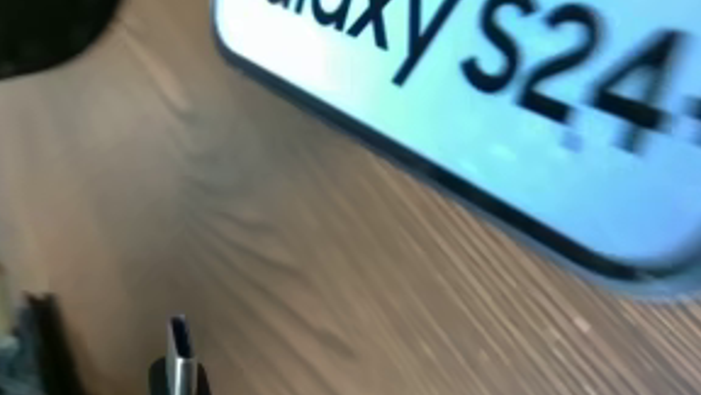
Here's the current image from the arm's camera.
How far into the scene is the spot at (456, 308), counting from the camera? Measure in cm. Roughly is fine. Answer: 30 cm
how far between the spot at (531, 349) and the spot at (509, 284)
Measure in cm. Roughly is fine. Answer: 2 cm
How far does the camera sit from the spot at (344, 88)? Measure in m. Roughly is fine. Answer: 0.09 m
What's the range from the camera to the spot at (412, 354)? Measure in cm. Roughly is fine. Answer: 31 cm
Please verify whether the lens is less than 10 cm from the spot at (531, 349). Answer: no
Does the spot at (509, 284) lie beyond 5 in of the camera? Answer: yes
